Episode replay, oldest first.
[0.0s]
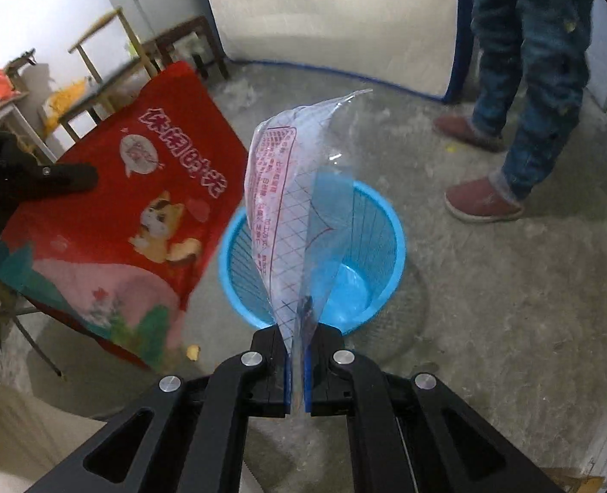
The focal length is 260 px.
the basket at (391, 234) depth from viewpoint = 32.7 cm
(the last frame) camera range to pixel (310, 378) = 7.3 cm
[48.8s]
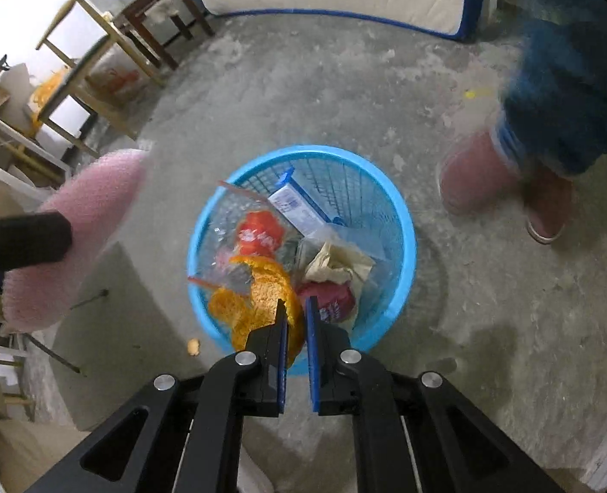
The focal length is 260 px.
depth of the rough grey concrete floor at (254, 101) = 65.8 cm
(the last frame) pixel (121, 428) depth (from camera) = 4.5 cm
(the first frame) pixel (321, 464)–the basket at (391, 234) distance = 41.8 cm
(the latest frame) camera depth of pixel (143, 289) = 58.1 cm
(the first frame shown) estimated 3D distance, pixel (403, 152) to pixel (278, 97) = 59.0 cm
